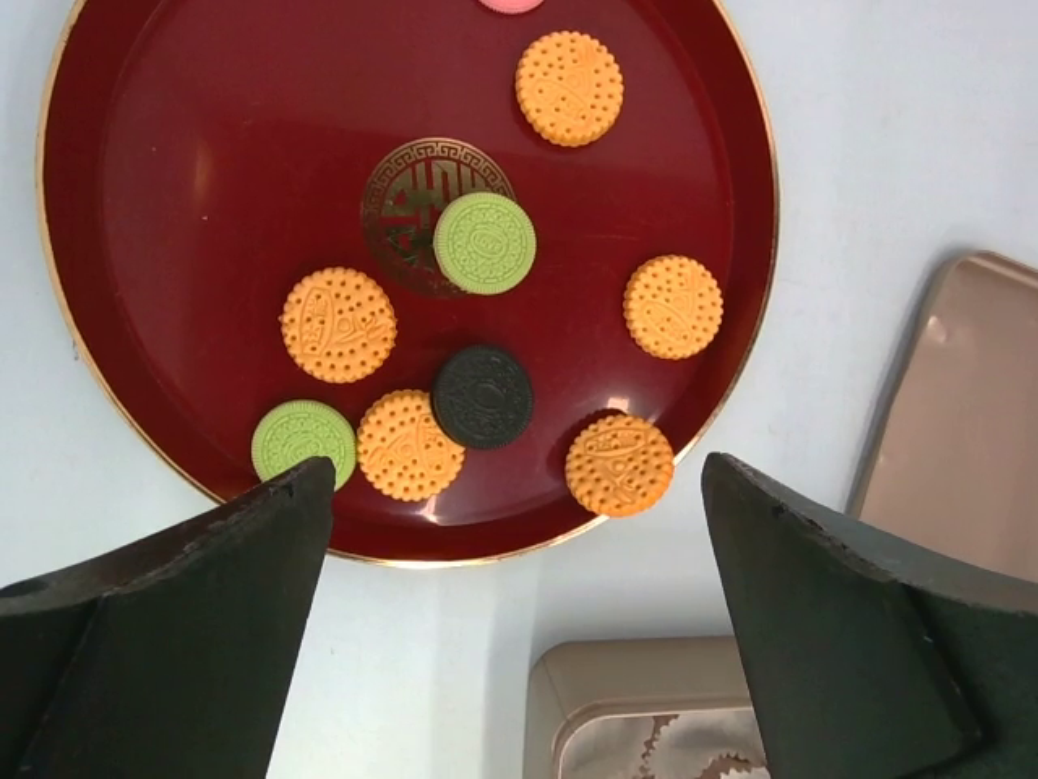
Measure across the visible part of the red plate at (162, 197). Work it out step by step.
Real size ≈ 29.9 cm
Edges: (59, 280), (771, 280)
Size in the image = 771 - 59 = 712 px
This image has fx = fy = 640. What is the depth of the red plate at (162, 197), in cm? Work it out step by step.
Distance from the camera = focal length * real size / size in the image = 640 * 29.9 / 712 = 26.9 cm
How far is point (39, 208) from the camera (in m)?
0.24
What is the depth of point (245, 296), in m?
0.27
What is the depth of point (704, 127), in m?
0.30
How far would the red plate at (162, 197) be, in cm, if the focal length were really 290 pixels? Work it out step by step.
Distance from the camera = focal length * real size / size in the image = 290 * 29.9 / 712 = 12.2 cm
